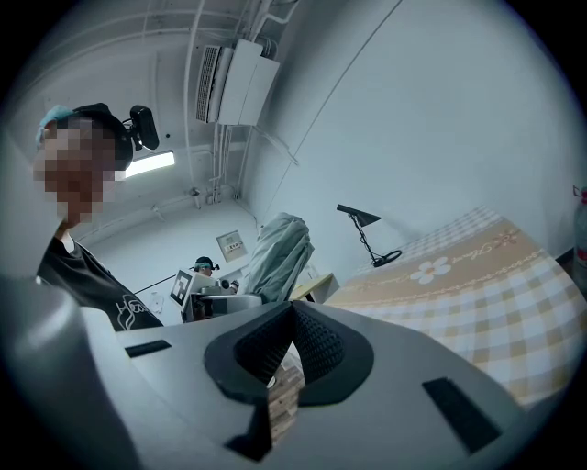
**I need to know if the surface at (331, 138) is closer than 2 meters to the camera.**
yes

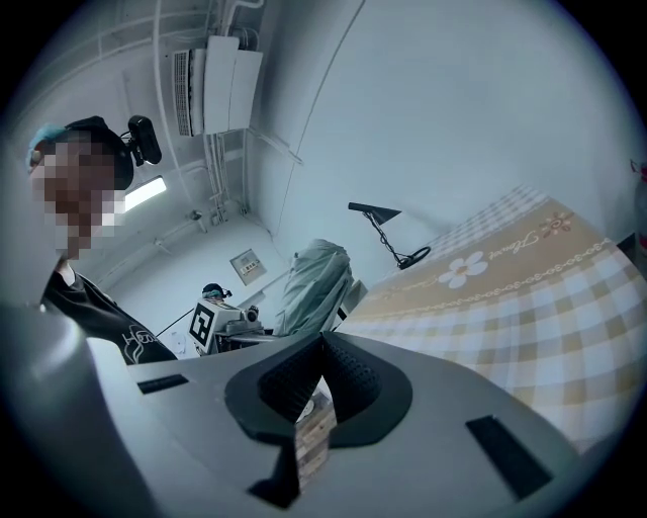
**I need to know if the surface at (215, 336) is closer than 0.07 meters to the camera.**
no

